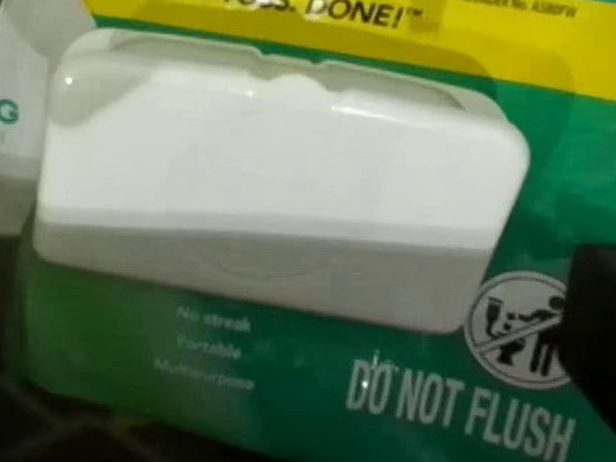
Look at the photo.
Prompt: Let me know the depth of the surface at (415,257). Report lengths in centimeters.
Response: around 24.1 cm

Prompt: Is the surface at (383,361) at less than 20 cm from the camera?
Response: no

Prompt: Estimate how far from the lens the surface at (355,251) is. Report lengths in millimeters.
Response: around 240 mm

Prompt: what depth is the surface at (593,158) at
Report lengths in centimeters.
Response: around 24.9 cm

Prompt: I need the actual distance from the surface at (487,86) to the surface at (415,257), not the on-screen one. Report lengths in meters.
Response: around 0.045 m

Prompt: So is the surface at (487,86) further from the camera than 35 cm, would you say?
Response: no

